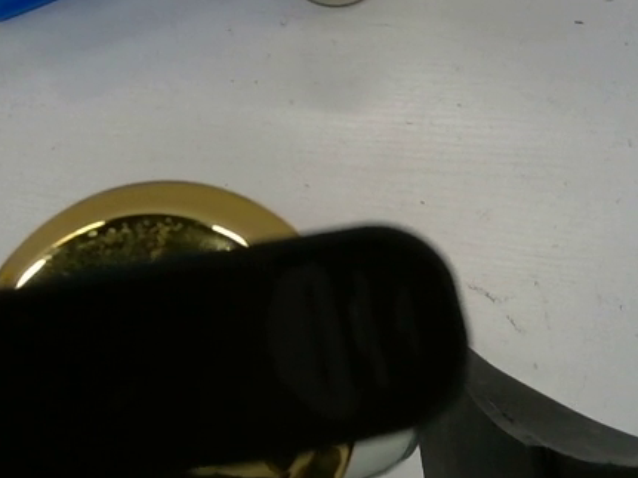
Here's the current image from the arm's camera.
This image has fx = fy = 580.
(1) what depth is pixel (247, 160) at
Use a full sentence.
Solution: The z-distance from the camera to pixel (247, 160) is 325 millimetres.
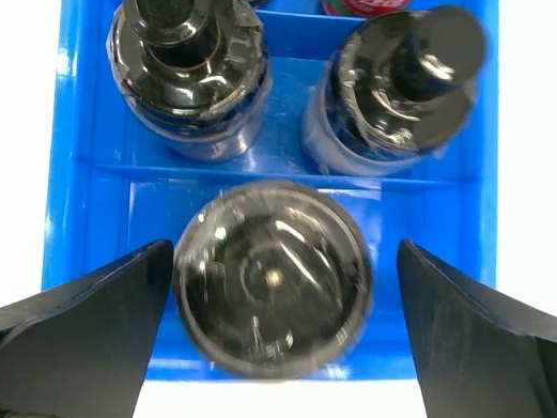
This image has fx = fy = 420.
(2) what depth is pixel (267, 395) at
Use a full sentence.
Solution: The z-distance from the camera to pixel (267, 395) is 263 millimetres.
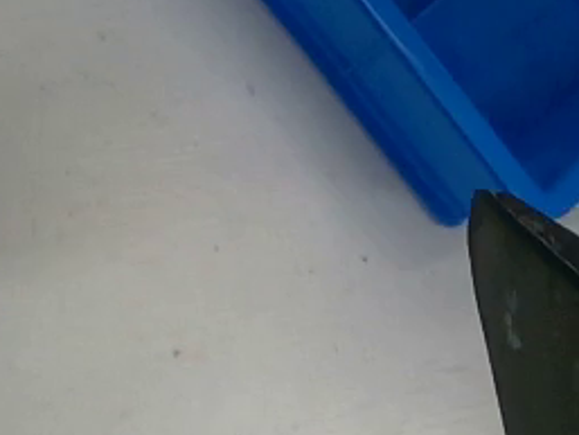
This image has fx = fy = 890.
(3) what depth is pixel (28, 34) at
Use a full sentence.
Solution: The z-distance from the camera to pixel (28, 34) is 369 millimetres.
